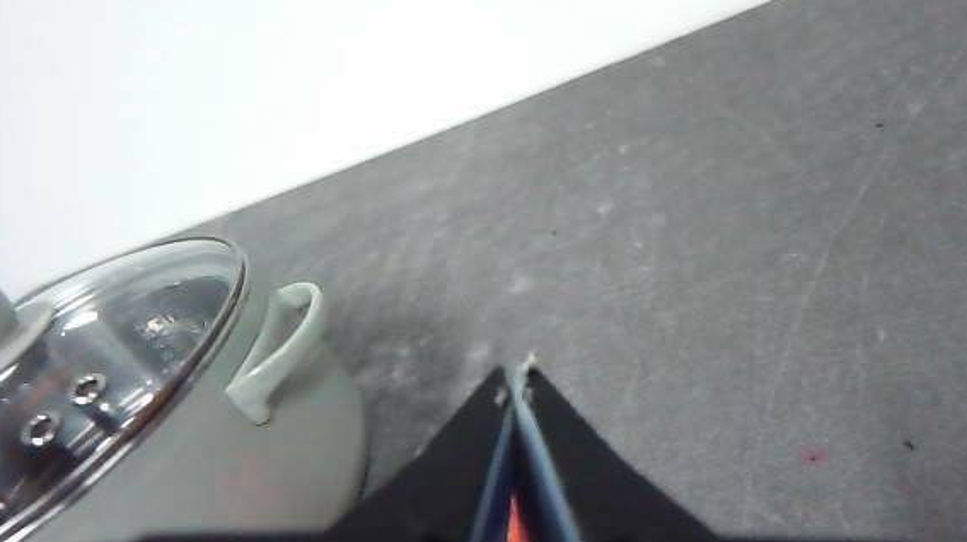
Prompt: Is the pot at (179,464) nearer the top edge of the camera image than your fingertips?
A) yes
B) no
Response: B) no

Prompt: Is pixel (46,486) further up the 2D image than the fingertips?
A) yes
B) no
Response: B) no

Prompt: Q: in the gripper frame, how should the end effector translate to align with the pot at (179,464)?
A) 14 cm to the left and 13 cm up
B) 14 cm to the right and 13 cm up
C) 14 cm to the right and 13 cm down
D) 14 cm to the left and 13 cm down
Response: D) 14 cm to the left and 13 cm down

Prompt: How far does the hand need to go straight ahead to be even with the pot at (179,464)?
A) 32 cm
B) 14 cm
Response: B) 14 cm

